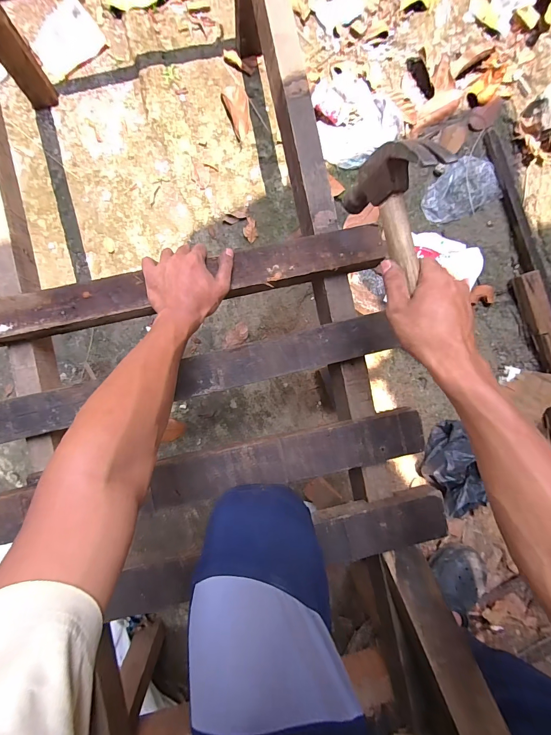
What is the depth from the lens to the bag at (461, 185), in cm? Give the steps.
Edges: (422, 212), (494, 169)
Actual span across the view ≈ 21.1 cm
Apparent span = √((494 − 422)² + (212 − 169)²) = 84 px
Focal length ≈ 320 px
Distance from the camera = focal length × actual span ÷ apparent span = 320 × 21.1 ÷ 84 = 80.4 cm
